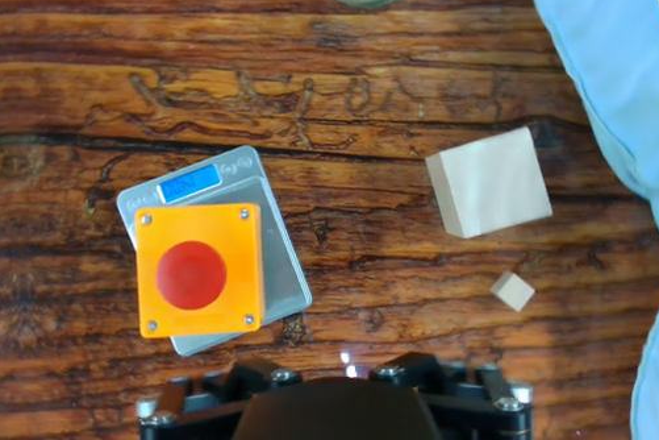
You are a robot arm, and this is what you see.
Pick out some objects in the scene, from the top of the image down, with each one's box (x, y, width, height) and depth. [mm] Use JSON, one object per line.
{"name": "large white cube", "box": [426, 128, 126, 110], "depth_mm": 383}
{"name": "silver digital scale", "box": [117, 146, 195, 210], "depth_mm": 429}
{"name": "orange box with red button", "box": [135, 203, 129, 134], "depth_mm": 335}
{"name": "small wooden cube", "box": [491, 271, 44, 40], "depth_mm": 427}

